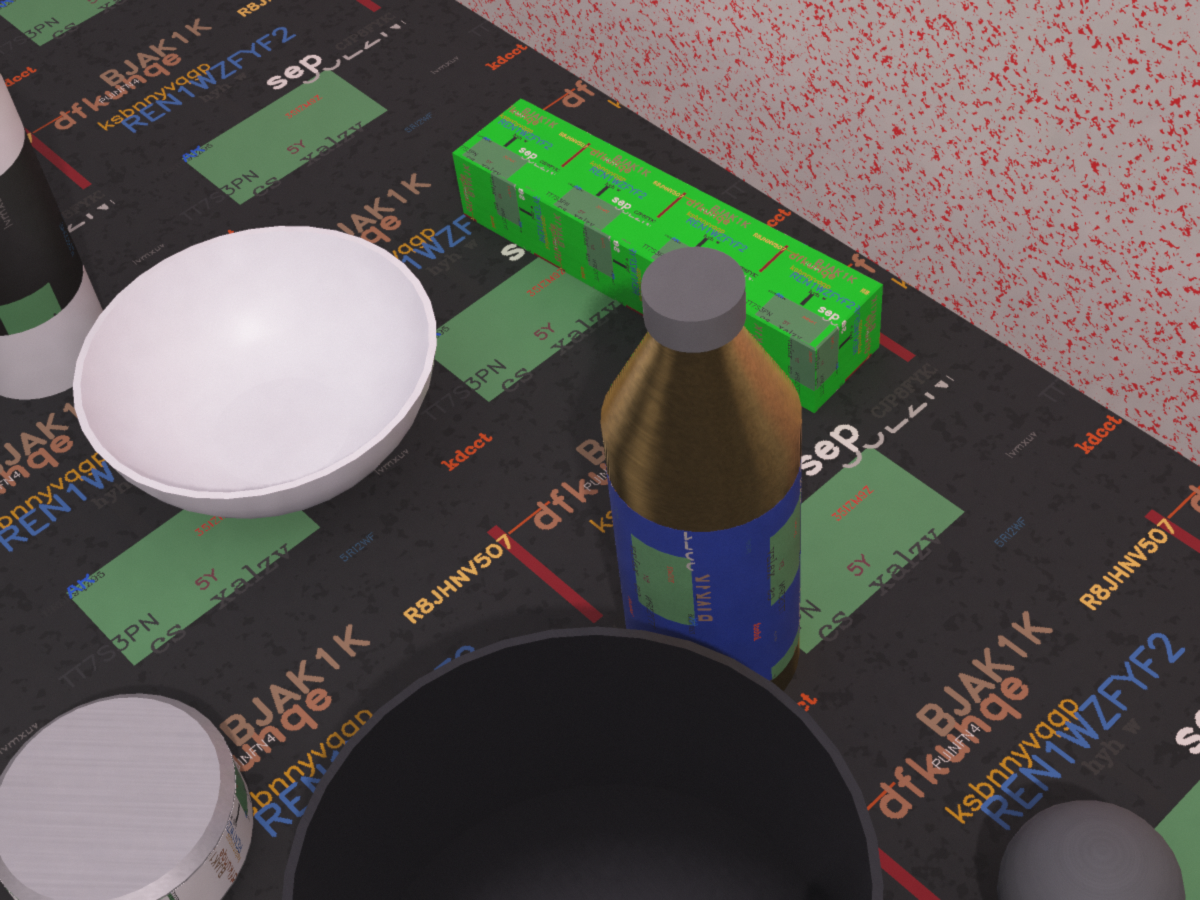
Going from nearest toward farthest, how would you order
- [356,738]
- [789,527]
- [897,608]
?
1. [356,738]
2. [789,527]
3. [897,608]

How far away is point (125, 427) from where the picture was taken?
71.7cm

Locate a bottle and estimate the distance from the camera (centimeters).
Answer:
(707, 471), 53.2 centimeters

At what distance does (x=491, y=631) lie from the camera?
0.671 metres

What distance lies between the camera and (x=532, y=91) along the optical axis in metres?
0.869

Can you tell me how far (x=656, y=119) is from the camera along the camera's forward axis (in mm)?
1070

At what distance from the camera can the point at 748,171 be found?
3.374ft

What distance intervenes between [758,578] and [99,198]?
1.399 feet

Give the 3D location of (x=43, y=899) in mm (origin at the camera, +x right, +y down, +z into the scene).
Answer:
(-181, 146, 578)

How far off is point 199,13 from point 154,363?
0.890ft

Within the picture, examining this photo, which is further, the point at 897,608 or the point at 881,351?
the point at 881,351

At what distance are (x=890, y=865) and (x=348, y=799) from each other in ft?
0.611

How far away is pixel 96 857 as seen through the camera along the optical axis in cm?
58.5

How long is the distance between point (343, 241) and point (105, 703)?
22.2 centimetres

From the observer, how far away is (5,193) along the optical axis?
2.263 ft

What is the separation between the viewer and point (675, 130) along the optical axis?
1062 mm

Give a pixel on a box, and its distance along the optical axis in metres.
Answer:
[651, 215], 0.750 metres

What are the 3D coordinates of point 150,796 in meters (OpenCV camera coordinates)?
(-0.151, 0.117, 0.598)
